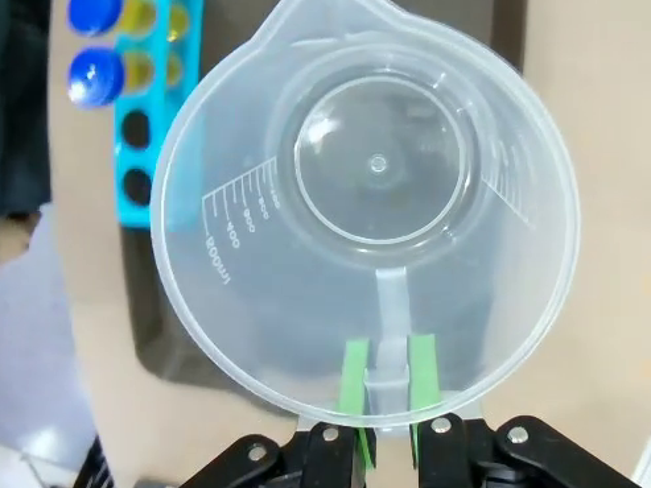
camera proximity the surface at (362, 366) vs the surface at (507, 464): the surface at (507, 464)
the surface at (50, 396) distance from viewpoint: 164.0 cm
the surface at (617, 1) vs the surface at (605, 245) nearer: the surface at (617, 1)
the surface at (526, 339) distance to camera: 10.2 cm
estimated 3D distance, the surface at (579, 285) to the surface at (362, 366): 30.4 cm
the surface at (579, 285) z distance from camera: 35.7 cm
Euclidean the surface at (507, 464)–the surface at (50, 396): 200.5 cm
